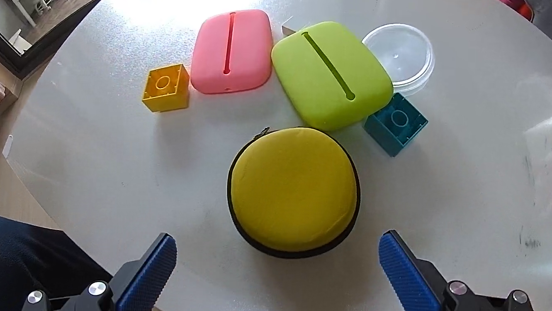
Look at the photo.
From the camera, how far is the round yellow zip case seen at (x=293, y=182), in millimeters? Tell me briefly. The round yellow zip case seen at (x=293, y=182) appears at a camera distance of 138mm.
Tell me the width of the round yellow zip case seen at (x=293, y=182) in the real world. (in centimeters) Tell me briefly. The width across the round yellow zip case seen at (x=293, y=182) works out to 7.5cm.
